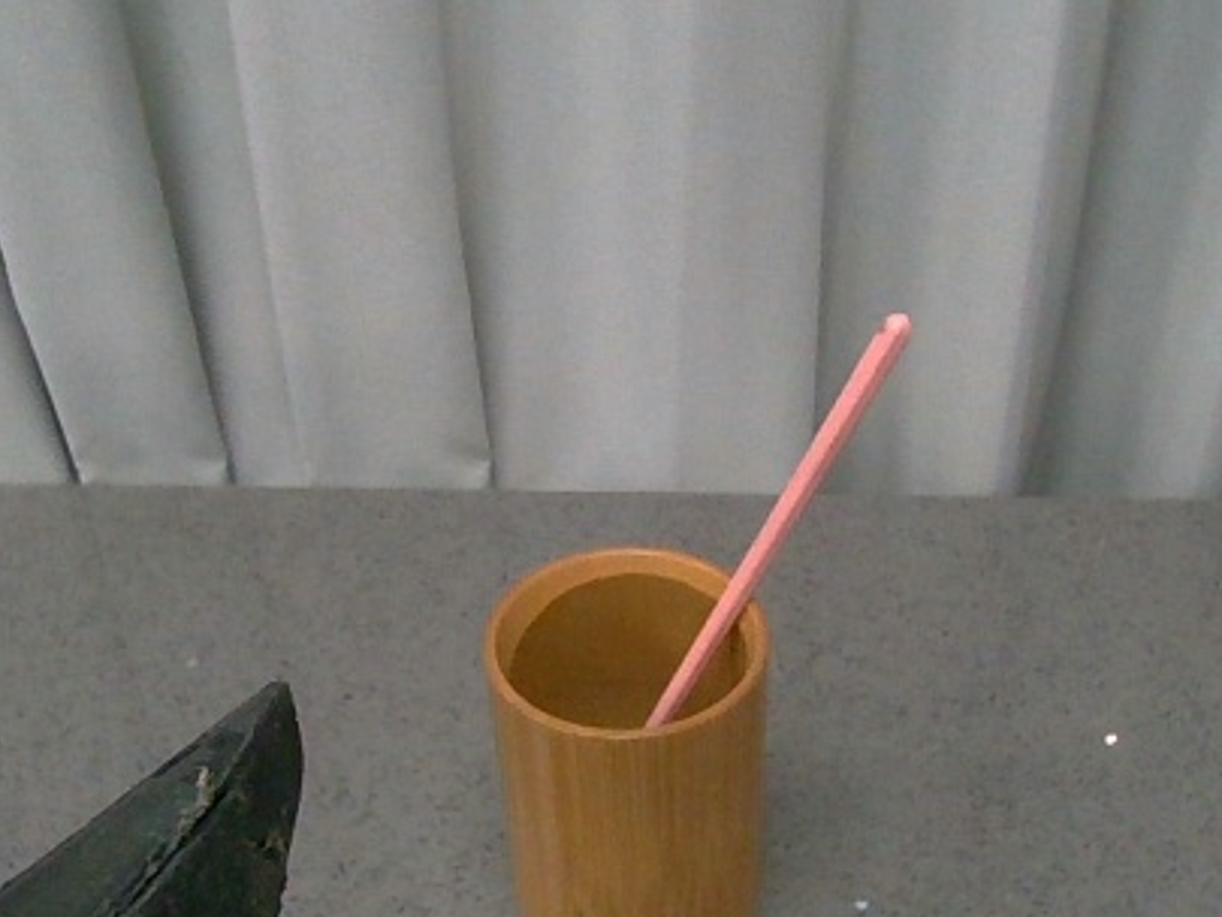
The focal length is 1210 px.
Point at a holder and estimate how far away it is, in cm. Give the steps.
Pixel: (632, 831)
Edge pixels: (505, 788), (761, 788)
Apparent size = 761 − 505 = 256 px
Physical size ≈ 7.5 cm
Distance from the camera = focal length × physical size ÷ apparent size = 1210 × 7.5 ÷ 256 = 35.4 cm
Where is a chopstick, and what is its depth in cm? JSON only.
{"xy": [779, 523], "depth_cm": 34.3}
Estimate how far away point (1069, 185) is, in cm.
58.5
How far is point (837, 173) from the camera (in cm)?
59.1
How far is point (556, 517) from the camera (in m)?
0.62
